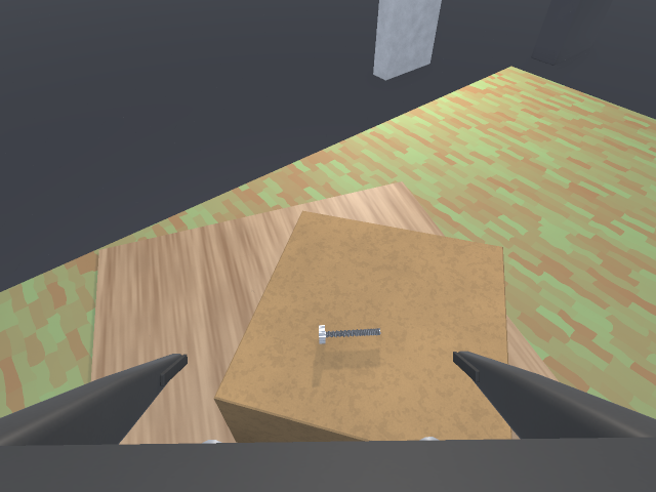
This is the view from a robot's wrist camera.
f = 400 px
Relative to the TCP, is the bolt off to the right?
Yes.

What distance is the surface at column 476, row 145 from the robot's fingertips in cm? Leave out the unit.
39.6

What is the current distance between the fingertips and the box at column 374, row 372 in cm? Leave out the unit.
5.4

Where along the depth axis is the bolt, counting from the camera in cm? Leave out the unit.
21.1

Left/right offset of the surface at column 272, row 237 with respect to the end effector in cm? Leave out the unit. Count right as positive.
-4.4

